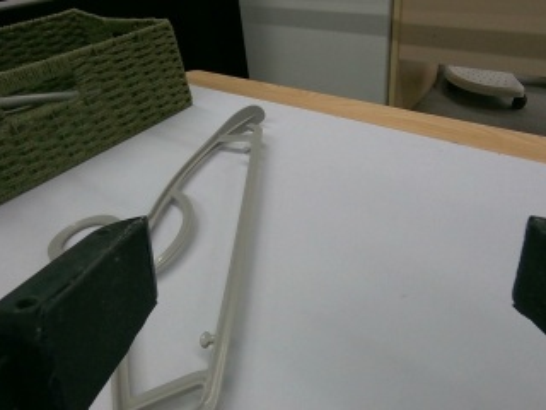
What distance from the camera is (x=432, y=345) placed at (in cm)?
22.4

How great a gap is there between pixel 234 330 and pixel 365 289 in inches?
3.81

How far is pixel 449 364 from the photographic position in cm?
21.3

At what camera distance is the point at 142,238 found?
0.086 meters

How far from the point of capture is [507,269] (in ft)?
0.849

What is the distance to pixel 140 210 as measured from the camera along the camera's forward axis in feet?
1.242

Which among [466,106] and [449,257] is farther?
[466,106]

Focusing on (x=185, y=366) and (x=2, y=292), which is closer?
(x=185, y=366)

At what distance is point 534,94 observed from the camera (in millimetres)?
1658

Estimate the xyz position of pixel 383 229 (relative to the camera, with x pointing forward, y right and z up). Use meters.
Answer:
(0.308, 0.093, -0.021)

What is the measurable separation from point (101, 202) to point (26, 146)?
0.366 ft

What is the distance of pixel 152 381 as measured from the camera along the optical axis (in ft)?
0.773

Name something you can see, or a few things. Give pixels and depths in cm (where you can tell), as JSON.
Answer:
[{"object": "bench", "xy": [400, 257], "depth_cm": 28.3}, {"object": "loose hanger", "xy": [241, 240]}, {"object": "basket", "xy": [58, 110], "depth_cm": 43.5}]

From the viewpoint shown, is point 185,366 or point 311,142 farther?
point 311,142

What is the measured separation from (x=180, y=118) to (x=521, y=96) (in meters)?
1.618

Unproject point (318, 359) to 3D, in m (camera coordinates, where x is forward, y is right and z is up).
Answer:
(0.229, 0.028, -0.096)

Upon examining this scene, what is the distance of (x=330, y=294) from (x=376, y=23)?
1360mm

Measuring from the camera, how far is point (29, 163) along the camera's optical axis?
43.0cm
